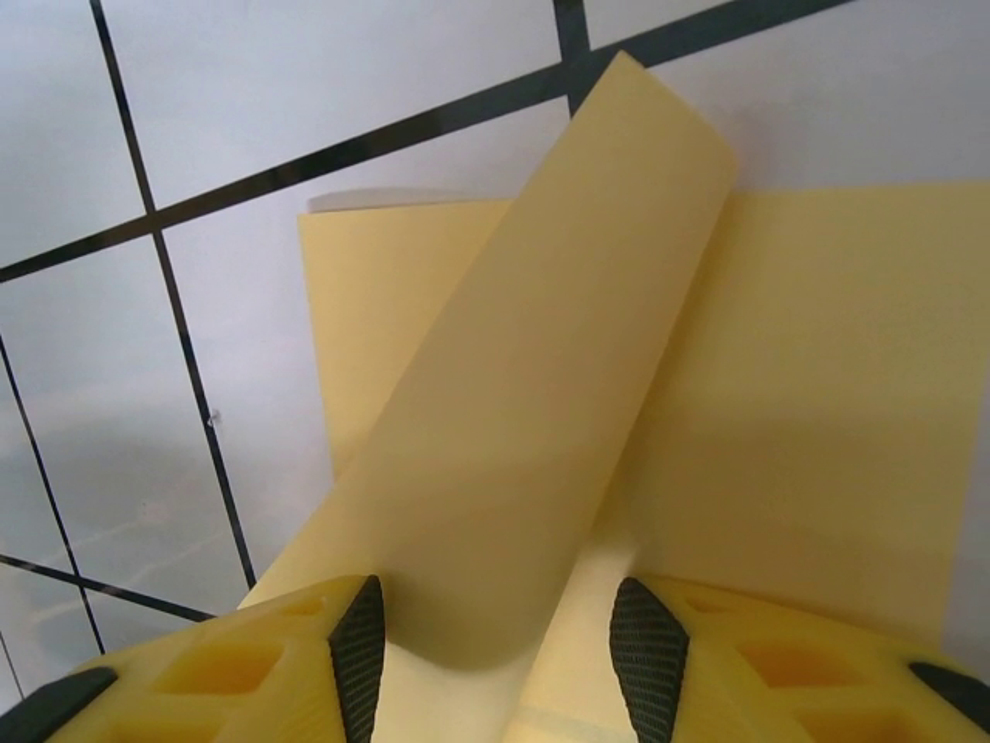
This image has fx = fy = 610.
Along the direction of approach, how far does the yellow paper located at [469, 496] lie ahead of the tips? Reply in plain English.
The approach depth from the fingertips to the yellow paper located at [469, 496] is about 0.3in.

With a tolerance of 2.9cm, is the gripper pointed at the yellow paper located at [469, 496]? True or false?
true

